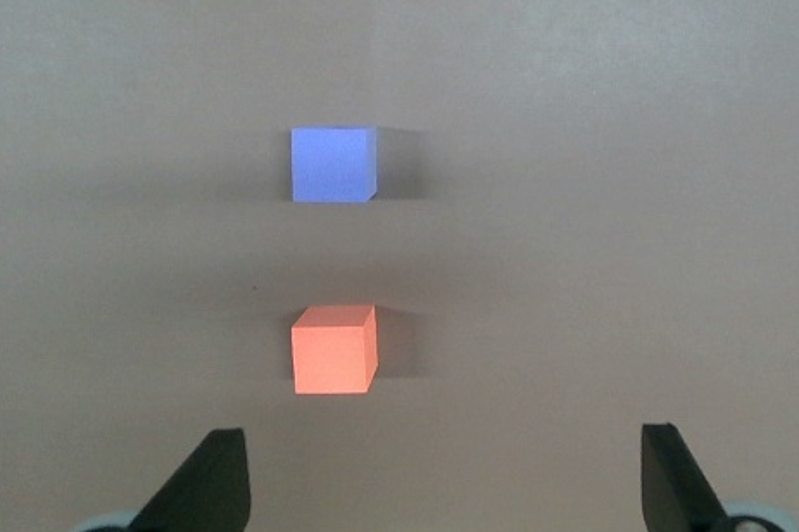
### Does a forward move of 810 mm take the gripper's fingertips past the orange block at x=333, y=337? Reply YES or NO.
YES.

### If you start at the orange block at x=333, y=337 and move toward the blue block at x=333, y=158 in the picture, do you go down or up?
up

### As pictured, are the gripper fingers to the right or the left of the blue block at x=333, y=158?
right

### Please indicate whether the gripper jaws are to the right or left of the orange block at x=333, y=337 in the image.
right

